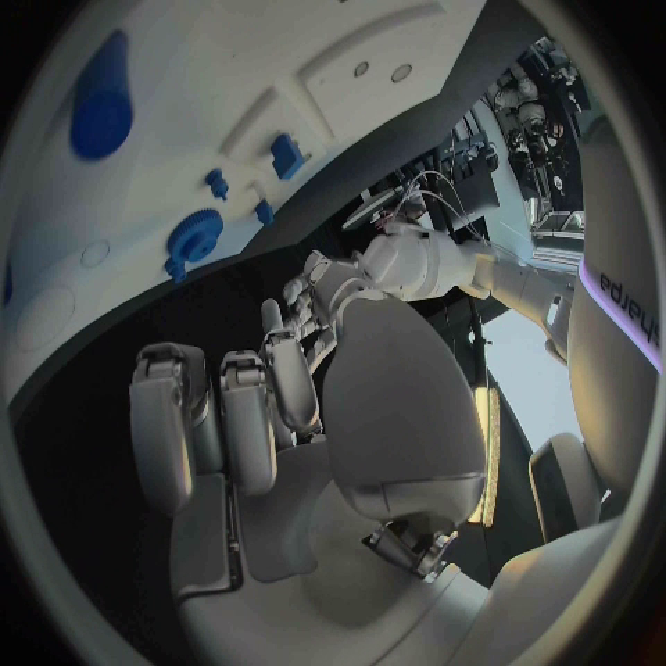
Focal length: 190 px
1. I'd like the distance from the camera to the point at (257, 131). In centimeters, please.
9.3cm
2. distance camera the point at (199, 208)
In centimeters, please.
13.0cm
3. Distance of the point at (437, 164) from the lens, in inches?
20.1in
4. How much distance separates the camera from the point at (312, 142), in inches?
5.7in
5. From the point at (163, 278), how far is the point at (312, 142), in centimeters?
20.6cm
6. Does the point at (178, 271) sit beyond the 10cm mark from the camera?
Yes
